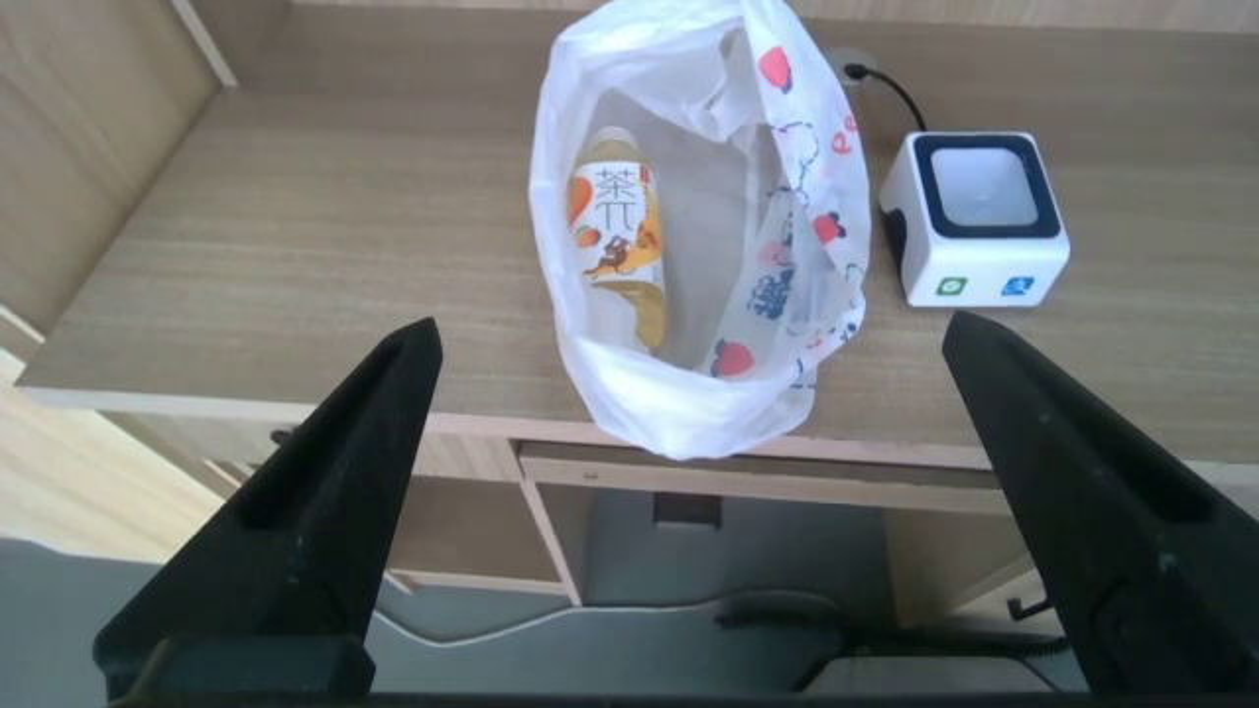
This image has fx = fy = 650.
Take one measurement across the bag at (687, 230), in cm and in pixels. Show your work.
Actual size ≈ 21.0 cm
Edge pixels: (536, 230), (868, 230)
Size in the image = 868 - 536 = 332 px
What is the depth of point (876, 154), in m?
0.553
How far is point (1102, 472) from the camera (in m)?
0.087
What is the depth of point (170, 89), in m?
0.550
